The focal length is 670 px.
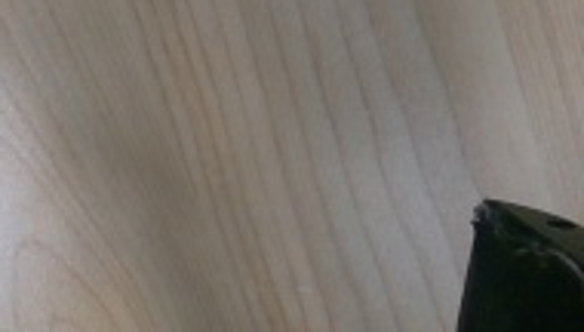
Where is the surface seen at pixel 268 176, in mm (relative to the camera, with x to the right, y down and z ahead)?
(-6, 3, 168)

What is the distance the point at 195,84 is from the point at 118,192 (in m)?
0.032

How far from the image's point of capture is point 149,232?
0.532 ft

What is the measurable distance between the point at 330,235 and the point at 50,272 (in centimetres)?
7.1

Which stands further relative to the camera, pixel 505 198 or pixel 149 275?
pixel 505 198

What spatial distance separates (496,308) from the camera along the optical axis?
0.100 m

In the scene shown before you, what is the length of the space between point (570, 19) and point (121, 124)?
0.372 feet

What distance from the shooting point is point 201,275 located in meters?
0.167

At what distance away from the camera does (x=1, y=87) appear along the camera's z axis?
149 mm

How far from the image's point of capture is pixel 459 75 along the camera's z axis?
178 mm

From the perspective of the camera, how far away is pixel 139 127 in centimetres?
15.9

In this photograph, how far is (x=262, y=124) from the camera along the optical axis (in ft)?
0.547

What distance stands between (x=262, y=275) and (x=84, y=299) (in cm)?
4.6

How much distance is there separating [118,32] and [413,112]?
0.075 meters

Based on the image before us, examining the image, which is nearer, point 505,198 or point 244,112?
point 244,112

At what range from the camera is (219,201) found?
0.166m

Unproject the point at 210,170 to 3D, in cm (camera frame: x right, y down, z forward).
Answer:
(-2.0, 0.1, 16.4)

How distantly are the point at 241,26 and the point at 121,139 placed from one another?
39mm

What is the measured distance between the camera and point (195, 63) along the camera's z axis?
6.33 inches

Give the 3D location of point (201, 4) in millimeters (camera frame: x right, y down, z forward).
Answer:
(-22, -38, 160)
